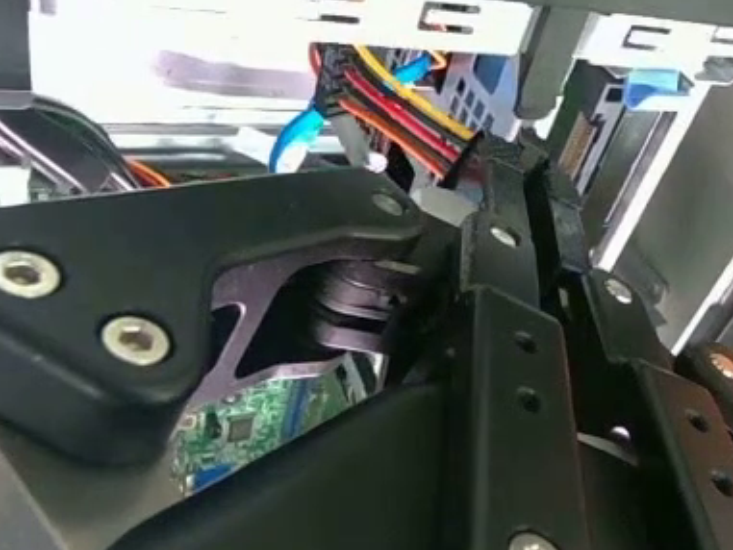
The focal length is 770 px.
**Question:** Tell me the distance from the viewpoint to the spot at <358, 6>. Report lengths in mm.
**Answer:** 127 millimetres

**Question:** Tell me the distance from the viewpoint to the spot at <508, 500>. Report lengths in mm.
**Answer:** 70 millimetres

**Question:** Tell me the distance from the viewpoint to the spot at <70, 218>. Report lengths in mm.
**Answer:** 85 millimetres

**Question:** Tell me the distance from the viewpoint to the spot at <141, 175>. Report lengths in mm.
**Answer:** 262 millimetres

**Question:** Tell me the distance from the viewpoint to the spot at <505, 258>. Report lengths in mm.
**Answer:** 119 millimetres

**Question:** Tell me the distance from the viewpoint to the spot at <329, 329>. Report lengths in mm.
**Answer:** 115 millimetres

